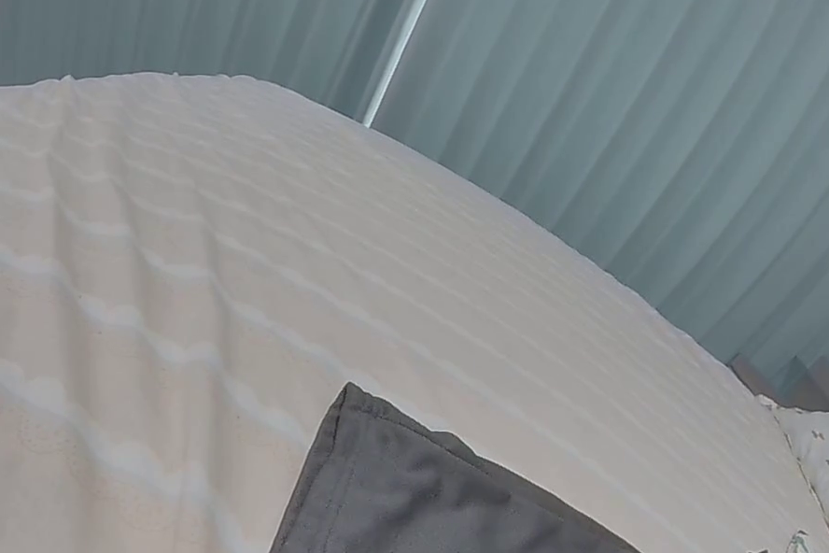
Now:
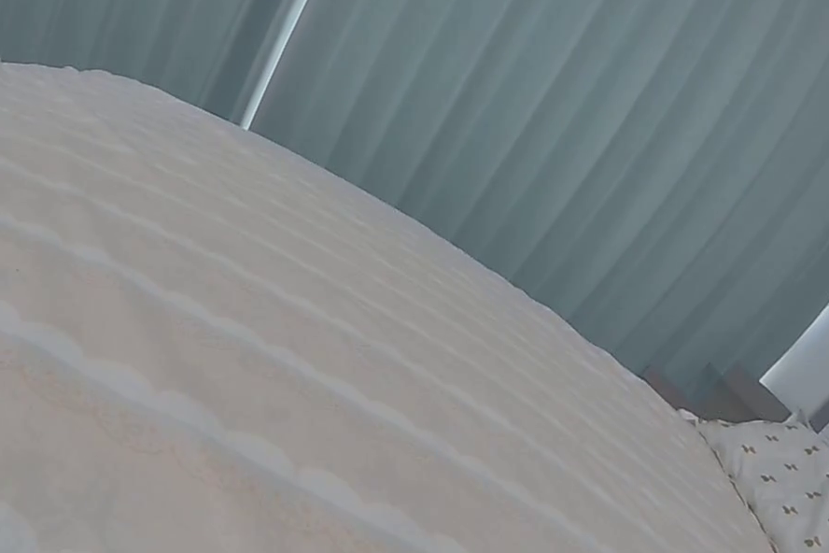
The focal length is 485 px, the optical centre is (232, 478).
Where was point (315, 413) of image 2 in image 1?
[444, 338]
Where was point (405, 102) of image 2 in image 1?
[510, 102]
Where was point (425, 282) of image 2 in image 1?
[518, 269]
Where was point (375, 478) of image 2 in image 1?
[474, 370]
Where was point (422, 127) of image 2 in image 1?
[526, 125]
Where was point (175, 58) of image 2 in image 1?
[304, 61]
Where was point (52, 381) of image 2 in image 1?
[331, 310]
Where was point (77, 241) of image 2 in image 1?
[311, 240]
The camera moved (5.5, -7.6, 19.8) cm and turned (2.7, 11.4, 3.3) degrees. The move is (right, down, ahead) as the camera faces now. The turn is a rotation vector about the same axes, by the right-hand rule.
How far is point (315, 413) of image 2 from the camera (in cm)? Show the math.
In image 1: (444, 338)
Lens distortion: too large to triangulate
Depth ≈ 20.2 cm
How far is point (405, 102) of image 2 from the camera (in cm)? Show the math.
In image 1: (510, 102)
Lens distortion: too large to triangulate
Depth ≈ 98.0 cm
